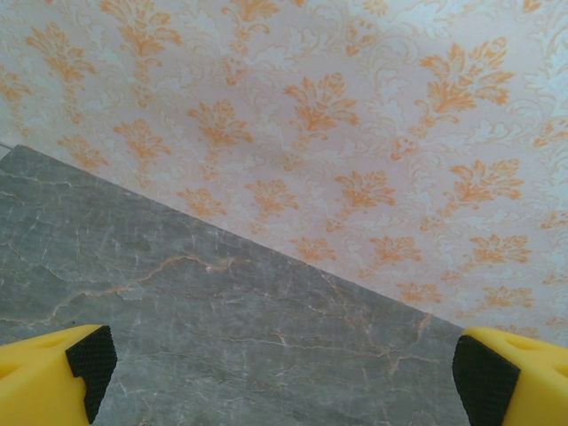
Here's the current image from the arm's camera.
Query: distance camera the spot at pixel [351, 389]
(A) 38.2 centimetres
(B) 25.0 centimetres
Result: (A) 38.2 centimetres
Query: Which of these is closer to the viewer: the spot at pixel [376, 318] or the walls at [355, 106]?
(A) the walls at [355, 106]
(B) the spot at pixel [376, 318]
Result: (A) the walls at [355, 106]
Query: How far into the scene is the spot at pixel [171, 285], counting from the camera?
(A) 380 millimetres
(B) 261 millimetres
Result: (A) 380 millimetres
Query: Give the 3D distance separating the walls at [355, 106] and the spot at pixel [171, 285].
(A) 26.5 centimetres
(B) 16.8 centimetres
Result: (A) 26.5 centimetres
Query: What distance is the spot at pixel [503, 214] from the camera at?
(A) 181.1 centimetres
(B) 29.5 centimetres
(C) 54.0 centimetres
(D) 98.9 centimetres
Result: (B) 29.5 centimetres
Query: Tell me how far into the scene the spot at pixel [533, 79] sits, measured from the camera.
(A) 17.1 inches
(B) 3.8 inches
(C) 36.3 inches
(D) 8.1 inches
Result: (D) 8.1 inches
